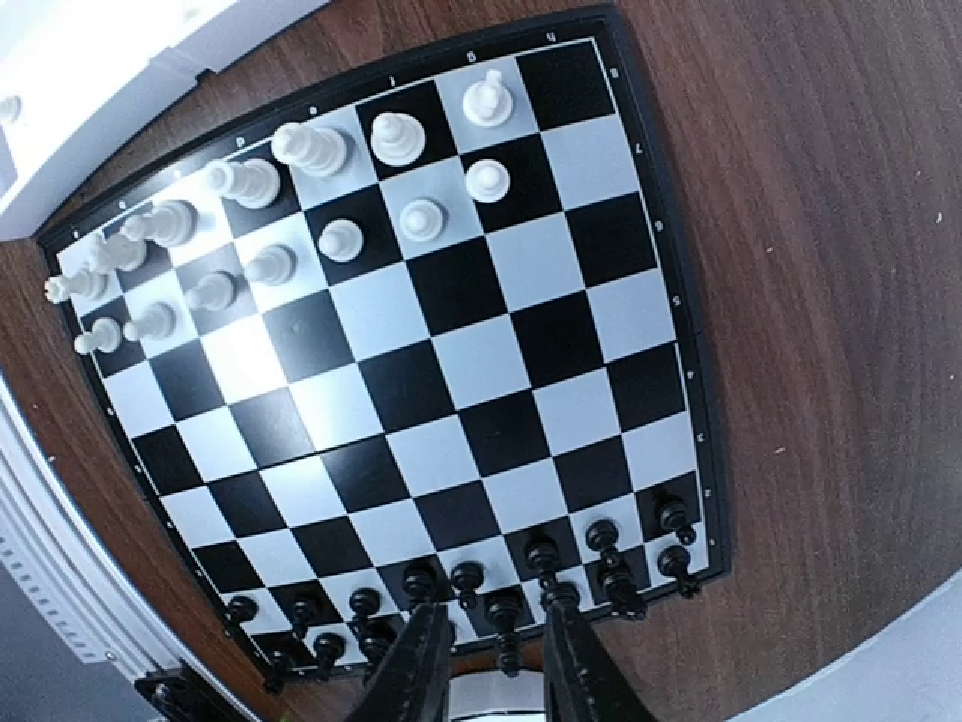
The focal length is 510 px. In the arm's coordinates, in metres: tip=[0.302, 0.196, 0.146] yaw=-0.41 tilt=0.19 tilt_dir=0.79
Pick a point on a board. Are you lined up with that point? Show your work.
Board: pixel (472, 391)
Going straight down, the gripper lands at: (475, 423)
Offset right in the picture ≈ -0.001 m
Offset up in the picture ≈ 0.014 m
Picture right, in the arm's axes = (cos(yaw), sin(yaw)) = (cos(-0.41), sin(-0.41)) = (0.917, -0.399)
Picture up, in the arm's axes = (-sin(yaw), cos(yaw)) = (0.399, 0.917)
Move = offset right × picture right + offset up × picture up = -0.001 × (0.917, -0.399) + 0.014 × (0.399, 0.917) = (0.005, 0.013) m
Goal = tip + move = (0.302, 0.196) + (0.005, 0.013) = (0.307, 0.209) m
Distance to move = √(0.005² + 0.013²) = 0.014 m
Lined up (within 0.02 m)? 0.014 < 0.02, so yes
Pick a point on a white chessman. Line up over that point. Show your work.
White chessman: pixel (298, 146)
Going straight down, the gripper lands at: (475, 423)
Offset right in the picture ≈ -0.053 m
Offset up in the picture ≈ 0.106 m
Picture right, in the arm's axes = (cos(yaw), sin(yaw)) = (cos(-0.41), sin(-0.41)) = (0.917, -0.399)
Picture up, in the arm's axes = (-sin(yaw), cos(yaw)) = (0.399, 0.917)
Move = offset right × picture right + offset up × picture up = -0.053 × (0.917, -0.399) + 0.106 × (0.399, 0.917) = (-0.006, 0.118) m
Goal = tip + move = (0.302, 0.196) + (-0.006, 0.118) = (0.296, 0.314) m
Distance to move = √((-0.006)² + 0.118²) = 0.118 m
Lined up already (within 0.02 m)? 0.118 ≥ 0.02, so no
